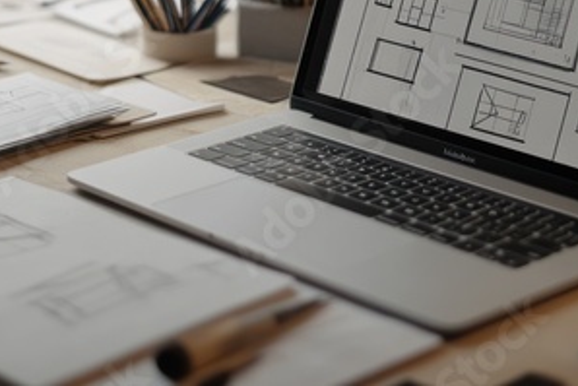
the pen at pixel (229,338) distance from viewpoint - 131 cm
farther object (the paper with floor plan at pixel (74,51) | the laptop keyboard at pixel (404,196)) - the paper with floor plan
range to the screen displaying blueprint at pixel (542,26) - 158 cm
